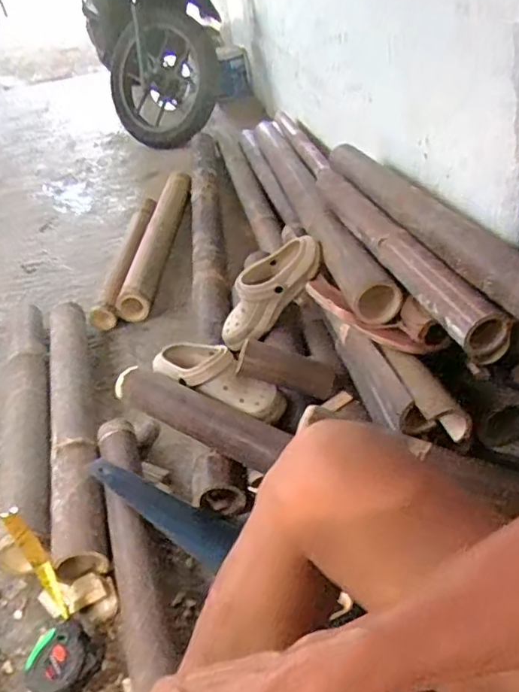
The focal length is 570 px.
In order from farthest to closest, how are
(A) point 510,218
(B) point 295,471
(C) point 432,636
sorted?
(A) point 510,218, (B) point 295,471, (C) point 432,636

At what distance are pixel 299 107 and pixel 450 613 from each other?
1600mm

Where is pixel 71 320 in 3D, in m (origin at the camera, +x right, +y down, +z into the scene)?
(-0.390, -0.052, 1.197)

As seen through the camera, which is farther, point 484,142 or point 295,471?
point 484,142

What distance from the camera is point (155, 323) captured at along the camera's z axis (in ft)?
4.181

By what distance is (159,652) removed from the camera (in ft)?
2.190

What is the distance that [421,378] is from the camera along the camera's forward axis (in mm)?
723

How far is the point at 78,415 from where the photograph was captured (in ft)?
3.301

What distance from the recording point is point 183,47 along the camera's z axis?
78.26 inches

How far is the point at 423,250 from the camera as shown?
0.780 m

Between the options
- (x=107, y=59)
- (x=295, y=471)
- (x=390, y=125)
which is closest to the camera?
(x=295, y=471)

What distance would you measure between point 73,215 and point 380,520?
159.0cm

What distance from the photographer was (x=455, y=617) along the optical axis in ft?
1.034

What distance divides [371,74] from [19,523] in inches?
36.04

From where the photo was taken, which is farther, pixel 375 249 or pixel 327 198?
pixel 327 198

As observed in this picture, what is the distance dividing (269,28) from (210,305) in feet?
3.557

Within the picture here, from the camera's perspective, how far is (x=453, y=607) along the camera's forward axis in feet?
1.040

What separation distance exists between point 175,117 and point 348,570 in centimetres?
201.0

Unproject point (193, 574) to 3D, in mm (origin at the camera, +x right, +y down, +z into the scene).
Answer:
(-93, 322, 802)

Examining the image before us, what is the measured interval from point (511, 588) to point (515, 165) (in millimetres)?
548

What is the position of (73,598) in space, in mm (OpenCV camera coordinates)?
(-257, 348, 788)

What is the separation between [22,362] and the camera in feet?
3.660
